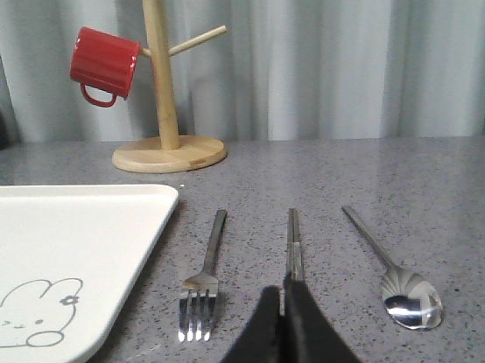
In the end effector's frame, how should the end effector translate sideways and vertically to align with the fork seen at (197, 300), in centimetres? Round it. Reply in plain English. You'd move 5 cm to the left and 8 cm down.
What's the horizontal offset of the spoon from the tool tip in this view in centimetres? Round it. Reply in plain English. Best guess: 8 cm to the right.
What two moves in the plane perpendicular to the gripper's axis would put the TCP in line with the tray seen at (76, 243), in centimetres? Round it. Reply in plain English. In the end effector's frame, pointing the fingers straight at the tray seen at (76, 243) calls for a shift of 17 cm to the left and 9 cm down.
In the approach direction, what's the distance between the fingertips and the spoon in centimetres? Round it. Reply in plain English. I'd say 13 cm.
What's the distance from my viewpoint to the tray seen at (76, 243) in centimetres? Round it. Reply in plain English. Roughly 36 cm from the viewpoint.
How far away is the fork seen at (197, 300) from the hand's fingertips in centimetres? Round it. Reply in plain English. Something like 16 cm.
